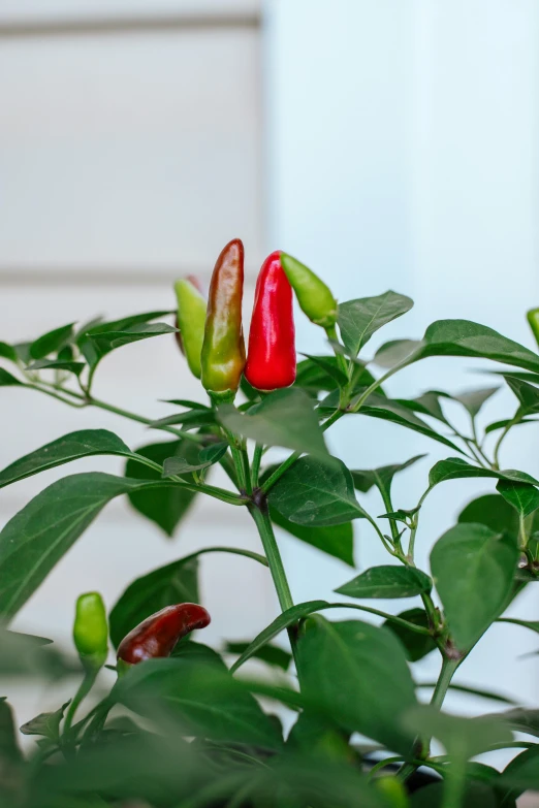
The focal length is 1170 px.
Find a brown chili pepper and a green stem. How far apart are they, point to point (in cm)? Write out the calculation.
Brown chili pepper: at (161, 633), depth ≈ 35.4 cm
Green stem: at (434, 703), depth ≈ 33.6 cm
Offset in the image plane ≈ 8.2 cm
Depth offset = 35.4 − 33.6 = 1.8 cm
Total distance = √(offset in the image plane² + depth offset²) = √(8.2² + 1.8²) = 8.4 cm
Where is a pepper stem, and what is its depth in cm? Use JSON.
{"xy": [273, 555], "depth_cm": 35.7}
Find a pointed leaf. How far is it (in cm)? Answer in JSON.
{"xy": [198, 699], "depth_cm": 28.9}
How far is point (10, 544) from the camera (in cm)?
31.9
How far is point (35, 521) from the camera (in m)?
0.322
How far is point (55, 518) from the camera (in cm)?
32.3
